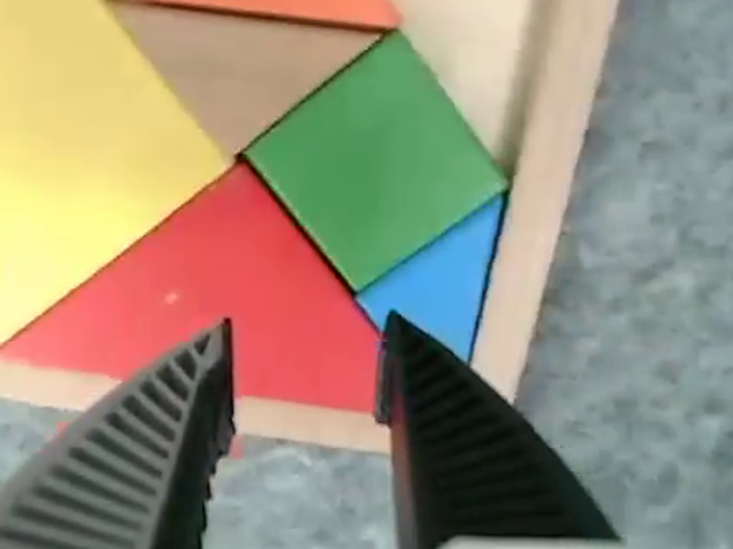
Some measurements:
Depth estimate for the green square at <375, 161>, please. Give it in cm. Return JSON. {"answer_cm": 13.7}
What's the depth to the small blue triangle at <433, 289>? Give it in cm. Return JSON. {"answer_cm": 14.6}
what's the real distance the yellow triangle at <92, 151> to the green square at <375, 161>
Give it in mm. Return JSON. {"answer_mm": 53}
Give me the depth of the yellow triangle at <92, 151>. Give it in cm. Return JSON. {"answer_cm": 14.2}
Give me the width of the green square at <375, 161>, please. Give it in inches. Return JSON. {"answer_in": 1.4}
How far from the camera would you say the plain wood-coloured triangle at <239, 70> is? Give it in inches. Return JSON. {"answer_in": 5.3}
